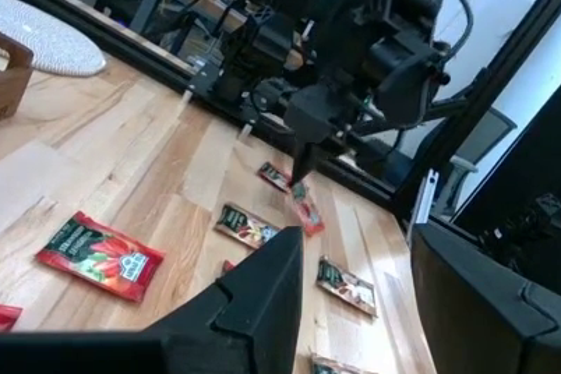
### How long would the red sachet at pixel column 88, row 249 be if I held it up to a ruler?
74 mm end to end.

